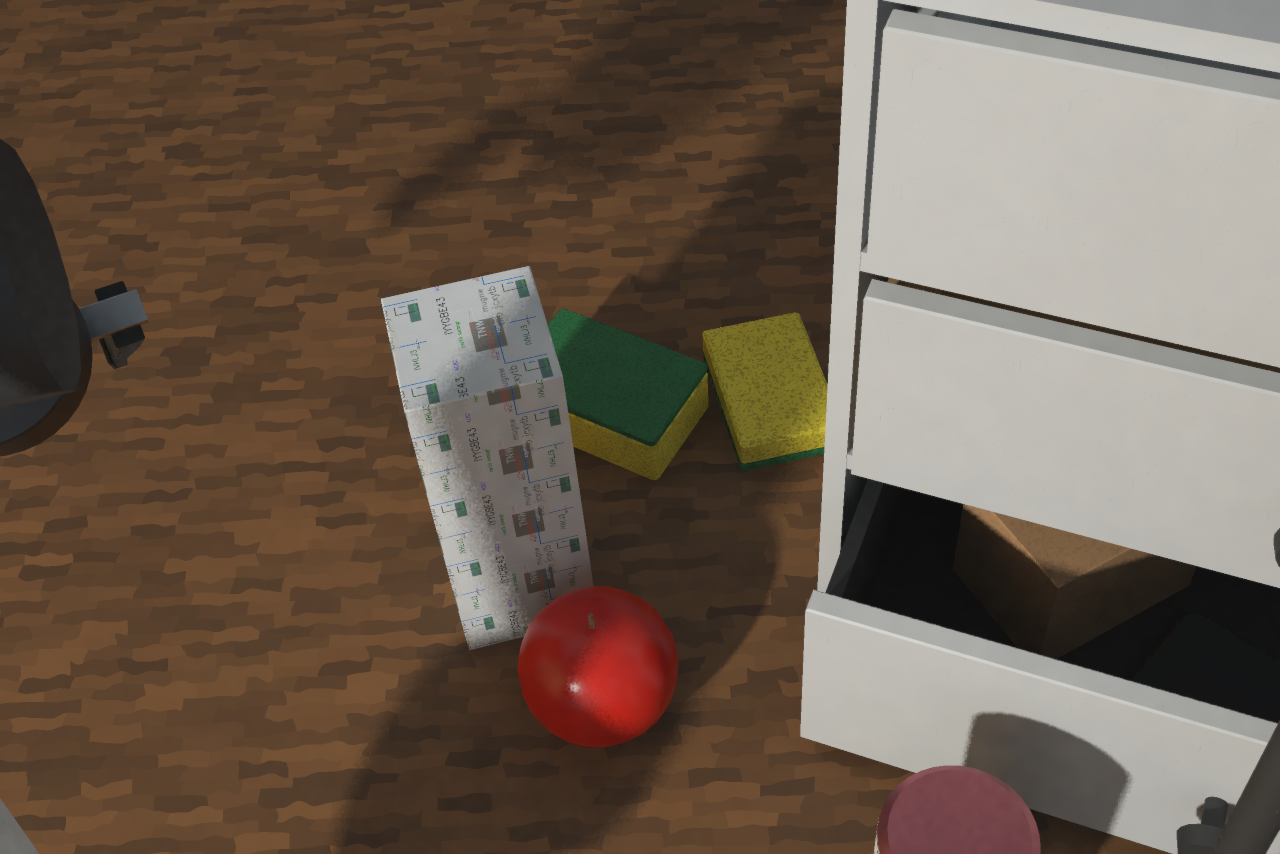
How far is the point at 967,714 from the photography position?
2.399ft

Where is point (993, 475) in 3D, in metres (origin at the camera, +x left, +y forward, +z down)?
(-0.155, 0.705, 0.021)

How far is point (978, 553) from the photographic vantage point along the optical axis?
824mm

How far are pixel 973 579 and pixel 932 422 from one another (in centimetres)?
17.8

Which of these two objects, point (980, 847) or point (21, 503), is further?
point (21, 503)

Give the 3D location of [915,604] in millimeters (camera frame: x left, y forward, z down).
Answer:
(-146, 850, 94)

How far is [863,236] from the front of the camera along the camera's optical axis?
2.117 feet

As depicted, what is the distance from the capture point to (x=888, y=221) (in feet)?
2.01

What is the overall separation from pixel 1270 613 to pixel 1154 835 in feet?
0.50

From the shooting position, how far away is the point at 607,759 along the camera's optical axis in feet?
2.69

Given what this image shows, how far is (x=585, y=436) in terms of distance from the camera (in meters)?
0.93

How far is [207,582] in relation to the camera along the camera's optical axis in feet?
2.96

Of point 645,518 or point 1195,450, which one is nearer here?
point 1195,450

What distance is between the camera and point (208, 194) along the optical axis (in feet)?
3.63

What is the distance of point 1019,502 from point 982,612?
14.8 cm

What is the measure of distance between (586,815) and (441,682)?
0.364 feet

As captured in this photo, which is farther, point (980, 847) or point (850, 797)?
point (850, 797)
